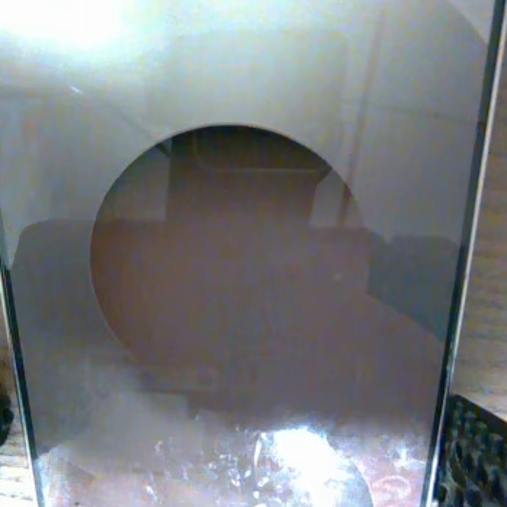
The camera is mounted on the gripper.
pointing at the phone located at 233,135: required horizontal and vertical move right: 0.4 centimetres and up: 5.5 centimetres
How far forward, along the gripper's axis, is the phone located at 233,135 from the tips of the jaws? 1.0 centimetres
